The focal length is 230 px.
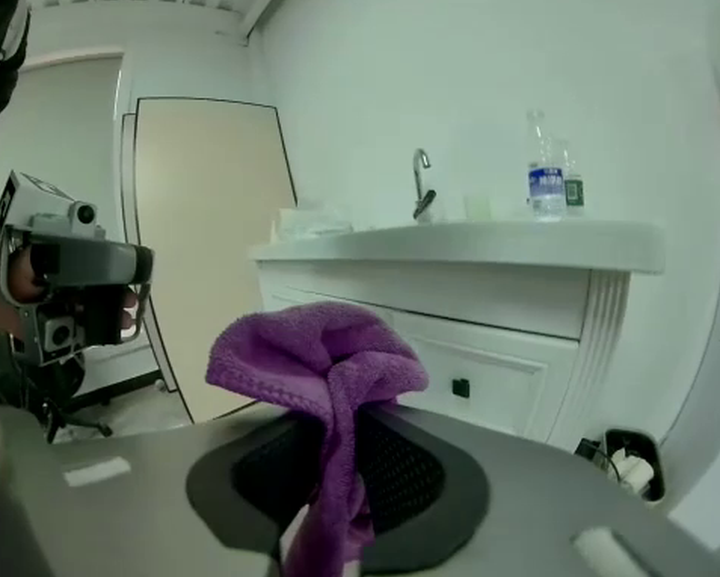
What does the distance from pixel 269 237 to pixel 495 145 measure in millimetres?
1183

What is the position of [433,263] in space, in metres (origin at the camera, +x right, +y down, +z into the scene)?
(0.116, -0.039, 0.350)

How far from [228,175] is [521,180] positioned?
1383 mm

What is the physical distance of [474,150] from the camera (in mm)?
644

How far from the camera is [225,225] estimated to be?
3.611ft

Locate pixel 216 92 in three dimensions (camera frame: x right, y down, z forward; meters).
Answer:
(-1.044, -1.452, 1.195)

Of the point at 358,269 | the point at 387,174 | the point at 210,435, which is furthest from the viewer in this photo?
the point at 387,174

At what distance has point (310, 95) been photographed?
3.573ft

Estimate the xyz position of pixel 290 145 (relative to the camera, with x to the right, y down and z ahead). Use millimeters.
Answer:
(-446, -933, 1309)

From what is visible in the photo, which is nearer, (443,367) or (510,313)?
(510,313)

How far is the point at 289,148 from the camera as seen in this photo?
133.0 cm

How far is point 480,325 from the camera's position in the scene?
318 mm

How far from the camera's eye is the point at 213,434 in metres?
0.063

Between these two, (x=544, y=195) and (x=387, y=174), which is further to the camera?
(x=387, y=174)

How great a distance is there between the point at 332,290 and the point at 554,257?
44.5cm

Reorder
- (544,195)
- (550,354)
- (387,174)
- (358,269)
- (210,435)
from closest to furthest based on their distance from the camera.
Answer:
(210,435) → (550,354) → (544,195) → (358,269) → (387,174)

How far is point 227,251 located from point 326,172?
68.2 centimetres

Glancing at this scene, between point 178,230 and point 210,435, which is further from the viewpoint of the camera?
point 178,230

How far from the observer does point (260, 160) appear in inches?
48.82

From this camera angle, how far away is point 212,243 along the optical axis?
3.440 feet

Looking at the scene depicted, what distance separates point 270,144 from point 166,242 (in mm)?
897

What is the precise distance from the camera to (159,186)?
86.1 centimetres

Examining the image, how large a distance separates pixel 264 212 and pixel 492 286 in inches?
51.11
